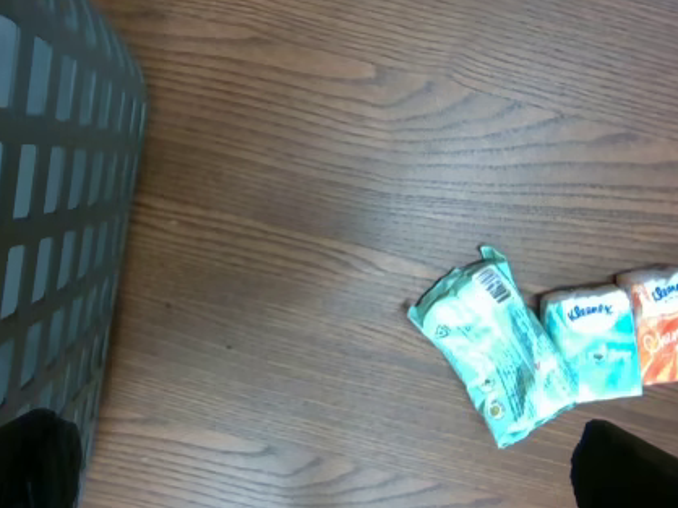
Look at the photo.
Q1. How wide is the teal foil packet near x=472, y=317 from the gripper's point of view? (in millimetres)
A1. about 64 millimetres

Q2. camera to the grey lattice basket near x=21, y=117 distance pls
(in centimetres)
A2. about 17.0 centimetres

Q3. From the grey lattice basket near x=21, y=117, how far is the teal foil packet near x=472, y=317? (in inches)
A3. about 11.3 inches

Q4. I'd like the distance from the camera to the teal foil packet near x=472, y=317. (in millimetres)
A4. about 357 millimetres

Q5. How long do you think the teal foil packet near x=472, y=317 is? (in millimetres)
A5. about 116 millimetres

